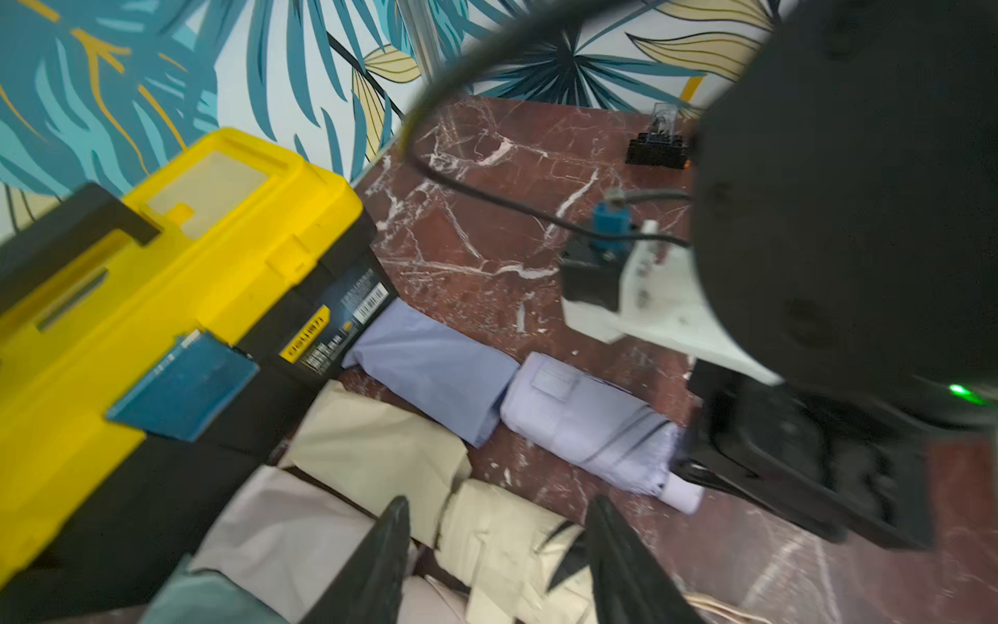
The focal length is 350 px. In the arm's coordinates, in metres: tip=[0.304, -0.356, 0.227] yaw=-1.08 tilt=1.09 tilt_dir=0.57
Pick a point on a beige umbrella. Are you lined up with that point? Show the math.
Beige umbrella: at (502, 534)
Where the gripper would land, going straight down: (537, 545)
Gap right in the image ≈ -0.024 m
Gap up in the image ≈ 0.007 m
Image right, in the arm's axes = (cos(yaw), sin(yaw)) = (cos(-1.08), sin(-1.08)) = (0.471, -0.882)
Image up, in the arm's axes = (-sin(yaw), cos(yaw)) = (0.882, 0.471)
Move = gap right * image right + gap up * image up = -0.024 * (0.471, -0.882) + 0.007 * (0.882, 0.471) = (-0.005, 0.024) m
New position = tip + move = (0.304, -0.356) + (-0.005, 0.024) = (0.299, -0.332) m
Length of the move = sqrt((-0.005)^2 + 0.024^2) = 0.025 m
Lined up (within 0.02 m)? 0.025 >= 0.02, so no
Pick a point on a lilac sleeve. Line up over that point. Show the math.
Lilac sleeve: at (432, 367)
Where the gripper would land, going straight down: (537, 545)
Gap right in the image ≈ -0.092 m
Gap up in the image ≈ 0.138 m
Image right, in the arm's axes = (cos(yaw), sin(yaw)) = (cos(-1.08), sin(-1.08)) = (0.471, -0.882)
Image up, in the arm's axes = (-sin(yaw), cos(yaw)) = (0.882, 0.471)
Move = gap right * image right + gap up * image up = -0.092 * (0.471, -0.882) + 0.138 * (0.882, 0.471) = (0.078, 0.146) m
New position = tip + move = (0.304, -0.356) + (0.078, 0.146) = (0.382, -0.210) m
Length of the move = sqrt(0.078^2 + 0.146^2) = 0.166 m
Lined up already (within 0.02 m)? 0.166 >= 0.02, so no
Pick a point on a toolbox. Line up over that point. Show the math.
Toolbox: at (162, 258)
Where the gripper would land, going straight down: (537, 545)
Gap right in the image ≈ -0.241 m
Gap up in the image ≈ 0.154 m
Image right, in the arm's axes = (cos(yaw), sin(yaw)) = (cos(-1.08), sin(-1.08)) = (0.471, -0.882)
Image up, in the arm's axes = (-sin(yaw), cos(yaw)) = (0.882, 0.471)
Move = gap right * image right + gap up * image up = -0.241 * (0.471, -0.882) + 0.154 * (0.882, 0.471) = (0.022, 0.285) m
New position = tip + move = (0.304, -0.356) + (0.022, 0.285) = (0.326, -0.071) m
Length of the move = sqrt(0.022^2 + 0.285^2) = 0.286 m
Lined up already (within 0.02 m)? 0.286 >= 0.02, so no
